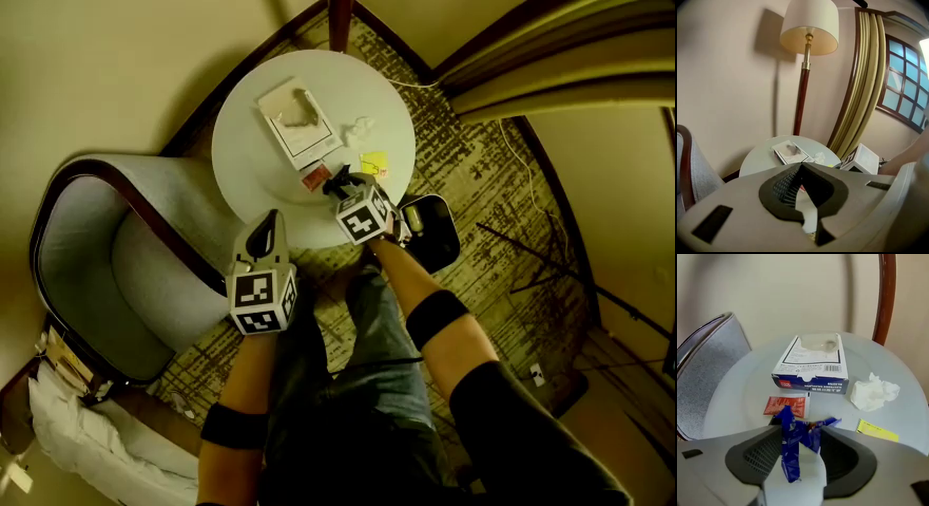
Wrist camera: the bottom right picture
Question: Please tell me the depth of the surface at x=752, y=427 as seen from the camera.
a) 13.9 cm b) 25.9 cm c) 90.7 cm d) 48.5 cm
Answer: a

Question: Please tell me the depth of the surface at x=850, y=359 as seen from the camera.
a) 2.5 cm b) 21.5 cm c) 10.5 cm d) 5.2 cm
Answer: b

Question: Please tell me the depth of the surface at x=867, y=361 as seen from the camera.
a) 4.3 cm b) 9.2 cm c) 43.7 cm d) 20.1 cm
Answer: d

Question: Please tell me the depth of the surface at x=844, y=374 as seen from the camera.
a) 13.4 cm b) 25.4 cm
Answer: a

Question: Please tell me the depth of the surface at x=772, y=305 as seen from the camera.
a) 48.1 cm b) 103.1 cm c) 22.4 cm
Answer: a

